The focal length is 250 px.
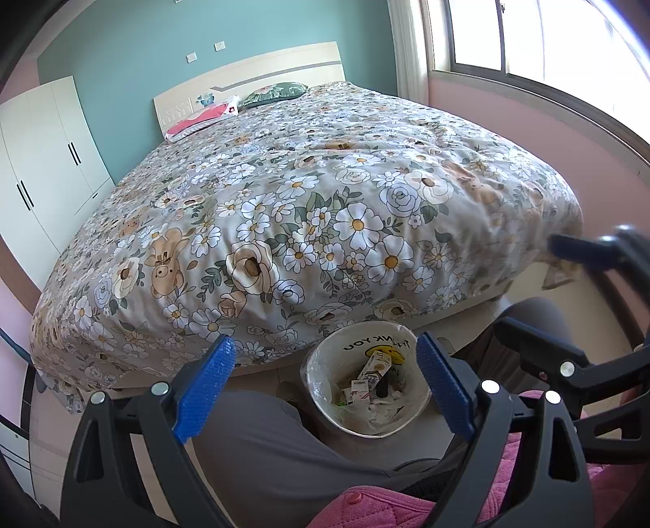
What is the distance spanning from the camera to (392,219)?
381mm

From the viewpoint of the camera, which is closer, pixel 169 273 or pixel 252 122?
pixel 169 273

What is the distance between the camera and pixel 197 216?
0.464m

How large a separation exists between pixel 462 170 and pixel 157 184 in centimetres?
98.6

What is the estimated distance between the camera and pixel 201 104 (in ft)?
5.496

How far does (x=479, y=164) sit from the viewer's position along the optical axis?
0.457 metres

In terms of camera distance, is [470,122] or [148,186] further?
[148,186]

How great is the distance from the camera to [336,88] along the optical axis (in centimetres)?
161.6

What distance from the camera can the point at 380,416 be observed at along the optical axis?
0.553 m

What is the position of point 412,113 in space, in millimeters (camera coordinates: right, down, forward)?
(328, -609, 789)

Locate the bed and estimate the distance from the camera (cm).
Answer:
(308, 195), 41.3 cm

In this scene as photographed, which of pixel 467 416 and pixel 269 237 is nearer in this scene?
pixel 467 416

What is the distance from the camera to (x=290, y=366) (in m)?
0.779

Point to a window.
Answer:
(548, 36)

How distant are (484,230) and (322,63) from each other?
2.231 meters

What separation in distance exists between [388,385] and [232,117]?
1.956 meters

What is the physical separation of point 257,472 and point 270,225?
0.357 m

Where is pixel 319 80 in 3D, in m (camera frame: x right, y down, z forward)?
(-0.074, -1.716, 1.778)

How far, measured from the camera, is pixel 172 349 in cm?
40.3
